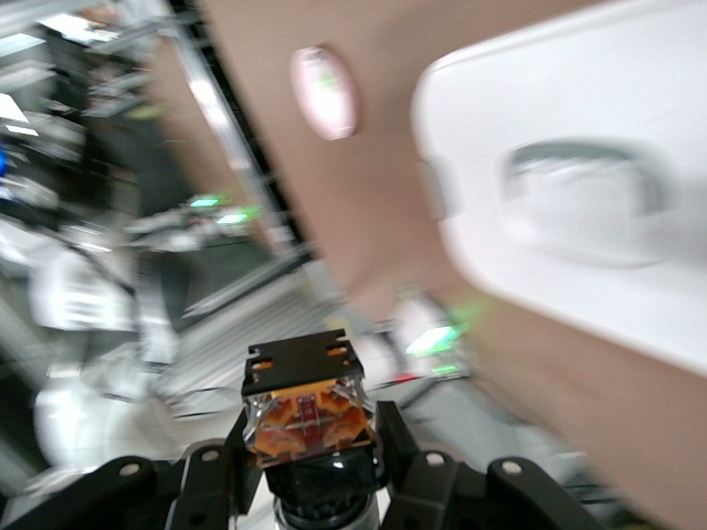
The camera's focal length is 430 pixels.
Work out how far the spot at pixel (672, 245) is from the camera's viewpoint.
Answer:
Approx. 25.7 centimeters
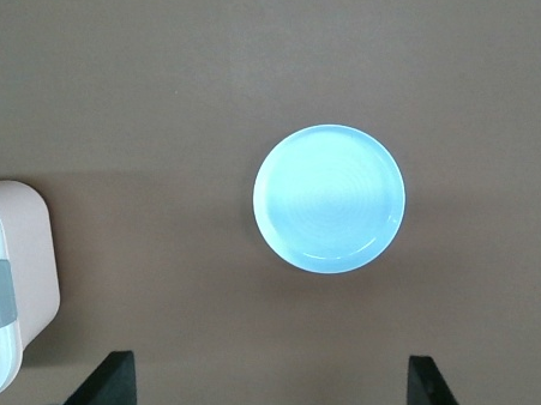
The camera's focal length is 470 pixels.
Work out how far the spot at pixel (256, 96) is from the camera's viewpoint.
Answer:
Approx. 56.5 centimeters
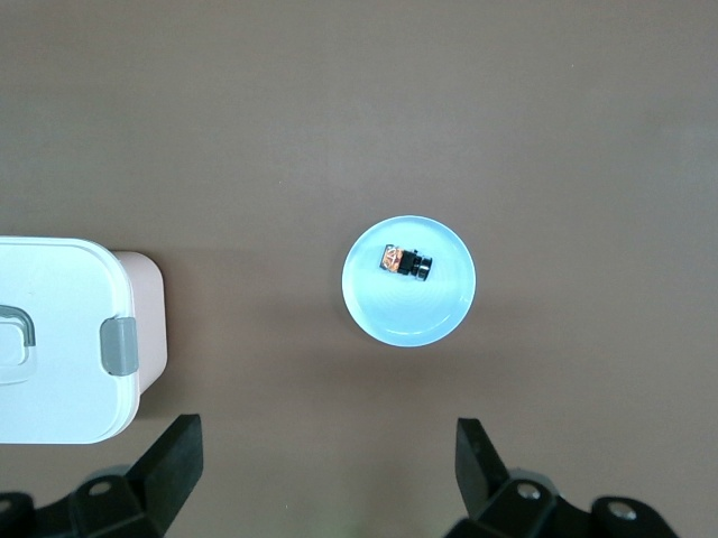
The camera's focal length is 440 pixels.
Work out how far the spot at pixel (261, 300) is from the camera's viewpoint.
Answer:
Approx. 63.3 centimeters
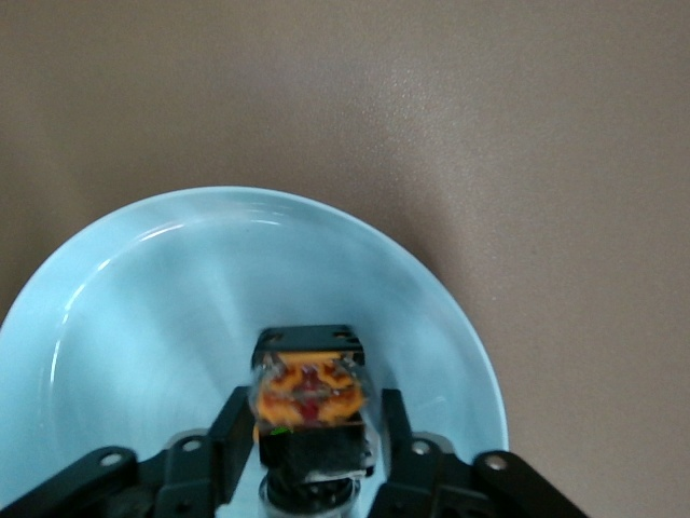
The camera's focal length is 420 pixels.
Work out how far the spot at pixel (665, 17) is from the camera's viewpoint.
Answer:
Approx. 13.5 centimeters
